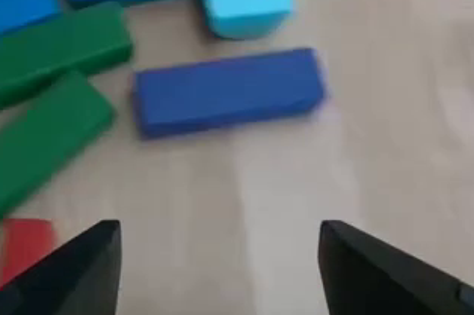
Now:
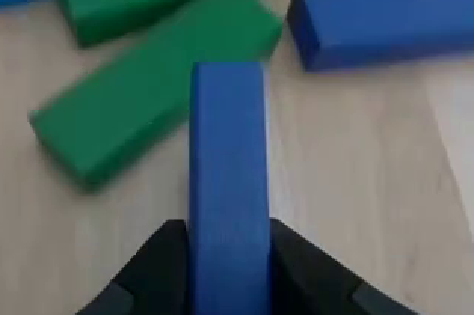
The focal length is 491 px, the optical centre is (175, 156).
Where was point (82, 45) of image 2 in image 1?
out of view
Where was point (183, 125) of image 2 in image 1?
[42, 186]
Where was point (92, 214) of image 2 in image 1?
out of view
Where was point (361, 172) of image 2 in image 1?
[176, 219]
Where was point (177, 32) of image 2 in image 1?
[35, 115]
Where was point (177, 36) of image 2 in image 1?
[34, 119]
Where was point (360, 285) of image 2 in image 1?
on the gripper
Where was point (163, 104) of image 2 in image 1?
[20, 176]
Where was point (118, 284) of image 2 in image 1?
on the gripper
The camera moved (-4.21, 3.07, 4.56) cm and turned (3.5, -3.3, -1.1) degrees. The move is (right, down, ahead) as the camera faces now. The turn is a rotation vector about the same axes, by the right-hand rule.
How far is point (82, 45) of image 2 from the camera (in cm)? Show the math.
Match in image 1: out of view, so can't triangulate
Depth: about 14.9 cm
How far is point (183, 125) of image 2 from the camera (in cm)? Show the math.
Match in image 1: (42, 186)
Lens distortion: small
With the camera's turn undone = (42, 186) rotated by (-3.5, 3.3, 1.1) degrees = (70, 213)
Parallax in x = 70 - 183 = -113 px
Pixels from centre = 70 - 175 = -105 px
Depth = (focal length * move right - pixels from centre * move ahead) / parallax = (491 * (-4.21) - (-105) * 4.56) / (-113) = (-2067.11 - (-478.8)) / (-113) = -1588.31 / (-113) = 14.1 cm
